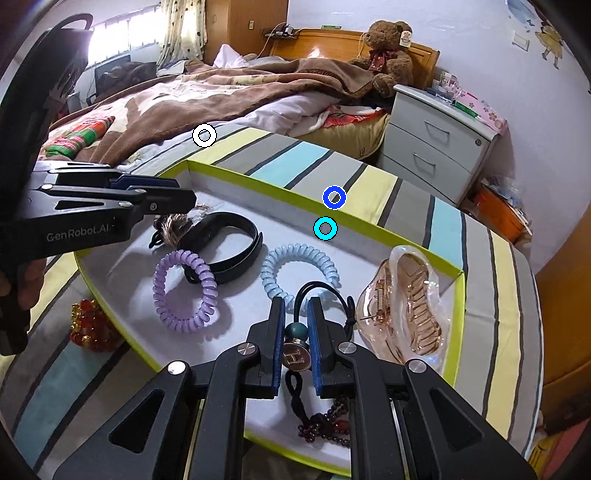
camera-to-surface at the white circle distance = 320mm
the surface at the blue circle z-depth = 236mm
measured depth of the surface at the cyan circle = 182mm
